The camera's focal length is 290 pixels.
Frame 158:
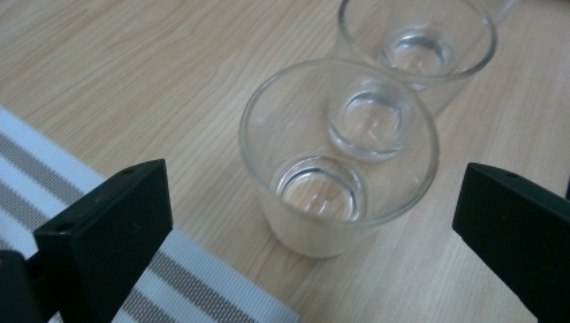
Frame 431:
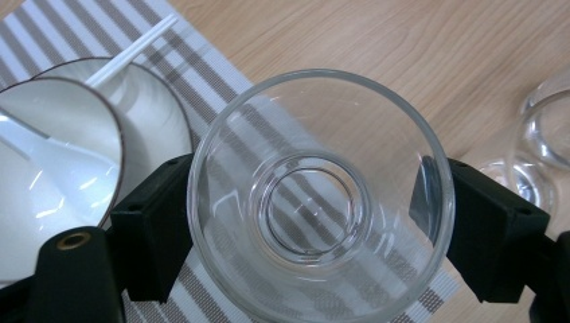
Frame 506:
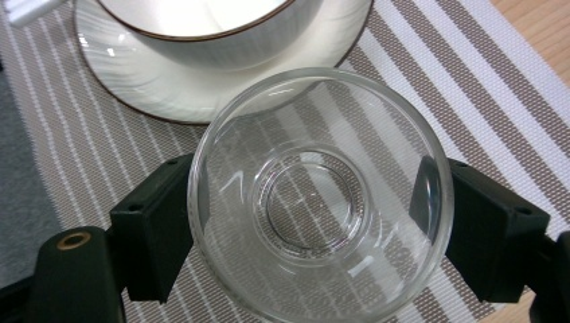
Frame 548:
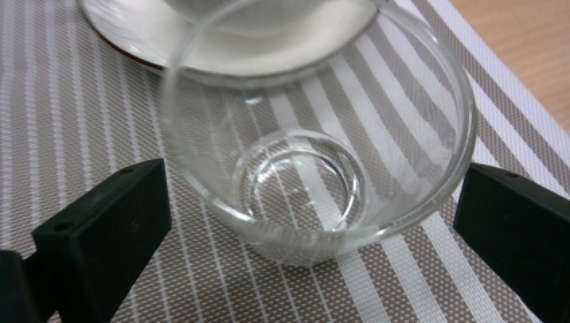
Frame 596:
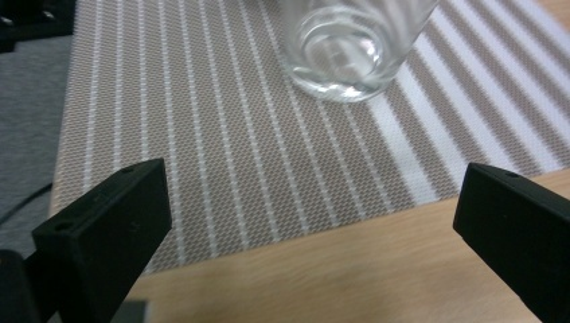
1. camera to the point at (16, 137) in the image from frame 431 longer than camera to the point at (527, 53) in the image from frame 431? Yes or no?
no
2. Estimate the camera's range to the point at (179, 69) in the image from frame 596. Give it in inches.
Somewhere near 6.5 inches.
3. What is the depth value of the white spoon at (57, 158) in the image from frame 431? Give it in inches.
Looks like 7.5 inches.
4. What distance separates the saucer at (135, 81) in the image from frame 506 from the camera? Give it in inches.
Maybe 7.1 inches.
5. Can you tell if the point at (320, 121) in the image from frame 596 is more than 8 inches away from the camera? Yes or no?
no
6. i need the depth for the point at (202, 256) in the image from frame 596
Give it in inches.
About 4.6 inches from the camera.
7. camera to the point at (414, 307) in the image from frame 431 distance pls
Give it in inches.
Estimated at 7.3 inches.
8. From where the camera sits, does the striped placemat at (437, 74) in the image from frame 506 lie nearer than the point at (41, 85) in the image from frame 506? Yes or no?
yes
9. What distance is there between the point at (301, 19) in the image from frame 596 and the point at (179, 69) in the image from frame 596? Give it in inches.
The distance is about 3.3 inches.
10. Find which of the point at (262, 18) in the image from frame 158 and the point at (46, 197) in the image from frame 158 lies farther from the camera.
The point at (262, 18) in the image from frame 158 is further away.
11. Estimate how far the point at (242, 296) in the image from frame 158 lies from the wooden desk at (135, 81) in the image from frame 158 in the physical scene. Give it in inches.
Straight line: 7.2 inches.
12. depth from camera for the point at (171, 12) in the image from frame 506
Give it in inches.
6.1 inches or so.
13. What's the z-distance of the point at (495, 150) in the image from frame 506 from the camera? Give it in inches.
The depth is 6.4 inches.
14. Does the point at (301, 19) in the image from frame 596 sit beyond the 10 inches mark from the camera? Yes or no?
no
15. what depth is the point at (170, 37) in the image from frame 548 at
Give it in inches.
Approximately 7.0 inches.
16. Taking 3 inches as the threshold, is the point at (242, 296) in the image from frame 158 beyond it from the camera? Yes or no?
yes
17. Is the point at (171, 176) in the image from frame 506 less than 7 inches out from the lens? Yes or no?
yes
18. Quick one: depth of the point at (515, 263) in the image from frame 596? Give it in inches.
The depth is 2.7 inches.
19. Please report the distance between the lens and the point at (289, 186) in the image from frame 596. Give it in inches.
The point at (289, 186) in the image from frame 596 sits about 5.2 inches away.
